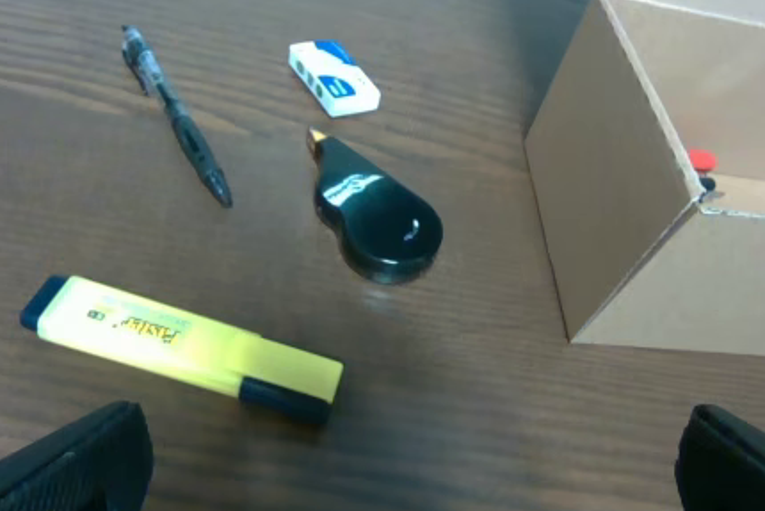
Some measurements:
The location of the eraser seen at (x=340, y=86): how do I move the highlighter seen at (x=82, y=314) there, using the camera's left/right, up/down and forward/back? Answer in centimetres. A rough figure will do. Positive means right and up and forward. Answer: (+8, +11, +11)
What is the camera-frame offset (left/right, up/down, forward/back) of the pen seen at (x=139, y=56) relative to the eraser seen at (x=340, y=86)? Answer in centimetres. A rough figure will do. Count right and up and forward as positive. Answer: (-11, +1, -1)
